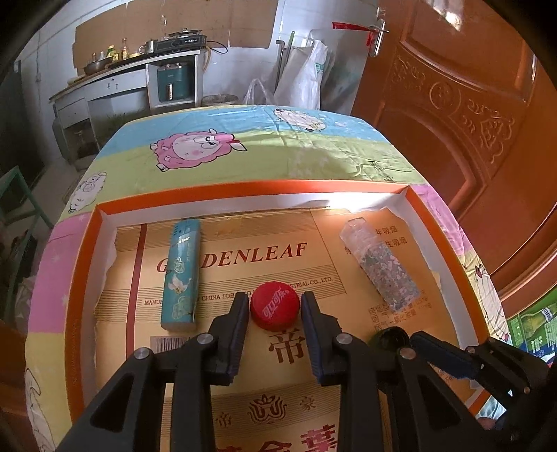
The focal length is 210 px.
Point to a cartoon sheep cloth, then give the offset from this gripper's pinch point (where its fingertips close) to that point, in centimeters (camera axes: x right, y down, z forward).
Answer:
[195, 148], offset (-10.4, -15.6, 11.0)

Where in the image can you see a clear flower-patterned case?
(379, 268)

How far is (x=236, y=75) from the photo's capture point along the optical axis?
1328 millimetres

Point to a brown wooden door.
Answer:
(453, 104)

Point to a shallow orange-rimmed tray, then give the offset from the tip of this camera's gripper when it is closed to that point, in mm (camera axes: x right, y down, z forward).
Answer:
(244,190), offset (-25, -75, 28)

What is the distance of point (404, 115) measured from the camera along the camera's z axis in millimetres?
519

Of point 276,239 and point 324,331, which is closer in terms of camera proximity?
point 324,331

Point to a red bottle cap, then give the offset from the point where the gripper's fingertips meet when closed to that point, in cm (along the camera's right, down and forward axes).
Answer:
[275,311], offset (0.0, 0.3, -1.6)

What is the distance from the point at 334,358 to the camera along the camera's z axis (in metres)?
0.071

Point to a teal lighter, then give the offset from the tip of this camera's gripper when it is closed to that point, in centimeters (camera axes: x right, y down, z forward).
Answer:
[181, 275], offset (-5.9, -1.5, -0.8)

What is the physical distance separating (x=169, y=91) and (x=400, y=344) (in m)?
1.639

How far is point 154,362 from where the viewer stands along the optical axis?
6.3 centimetres

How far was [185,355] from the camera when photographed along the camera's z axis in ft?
0.219

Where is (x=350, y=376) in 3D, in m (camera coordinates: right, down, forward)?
(0.024, 0.044, 0.057)

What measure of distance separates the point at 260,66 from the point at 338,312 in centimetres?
191.7

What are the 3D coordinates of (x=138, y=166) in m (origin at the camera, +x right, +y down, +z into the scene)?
(-0.171, -0.096, 0.212)

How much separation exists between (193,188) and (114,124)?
1.782 m

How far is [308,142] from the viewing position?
27.7 cm

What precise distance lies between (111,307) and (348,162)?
30.4cm

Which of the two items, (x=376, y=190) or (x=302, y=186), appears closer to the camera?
(x=302, y=186)

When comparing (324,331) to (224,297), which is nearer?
(324,331)

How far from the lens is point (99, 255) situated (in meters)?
0.123

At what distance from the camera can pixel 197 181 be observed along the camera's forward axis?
0.662 ft
